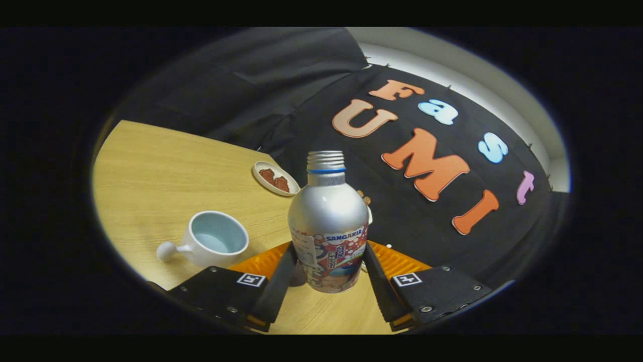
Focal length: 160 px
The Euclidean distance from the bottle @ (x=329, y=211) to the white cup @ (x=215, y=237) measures 0.20 m.
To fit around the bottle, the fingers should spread 0.06 m.
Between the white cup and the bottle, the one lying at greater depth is the white cup.
